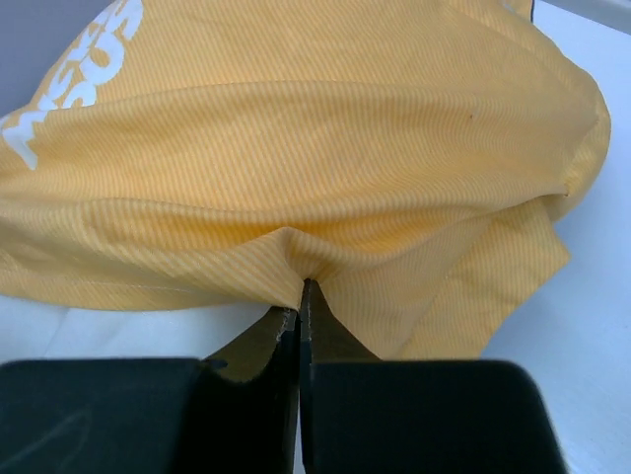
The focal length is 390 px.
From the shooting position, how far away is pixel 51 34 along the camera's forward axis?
1.500 feet

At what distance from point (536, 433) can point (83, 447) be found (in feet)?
0.12

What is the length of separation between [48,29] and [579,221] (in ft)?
1.93

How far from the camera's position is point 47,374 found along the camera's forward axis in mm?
34

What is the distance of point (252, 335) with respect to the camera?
0.09m

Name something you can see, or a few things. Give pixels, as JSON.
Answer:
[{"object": "orange-yellow pillowcase", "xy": [296, 148]}]

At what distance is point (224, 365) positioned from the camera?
7.3 cm

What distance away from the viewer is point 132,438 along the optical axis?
30 mm

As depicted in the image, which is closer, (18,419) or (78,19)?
(18,419)

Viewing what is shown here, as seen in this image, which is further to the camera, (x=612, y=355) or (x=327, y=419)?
(x=612, y=355)

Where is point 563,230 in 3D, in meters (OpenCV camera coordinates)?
(0.182, -0.008, 0.287)

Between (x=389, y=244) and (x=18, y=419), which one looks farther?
(x=389, y=244)

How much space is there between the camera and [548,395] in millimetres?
246

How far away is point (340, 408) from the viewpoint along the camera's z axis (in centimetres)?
3.2

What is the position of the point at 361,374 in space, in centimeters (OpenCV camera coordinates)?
(0.4, 1.1, 3.3)

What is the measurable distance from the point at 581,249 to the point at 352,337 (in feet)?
0.86

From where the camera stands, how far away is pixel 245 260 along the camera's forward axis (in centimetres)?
12.3
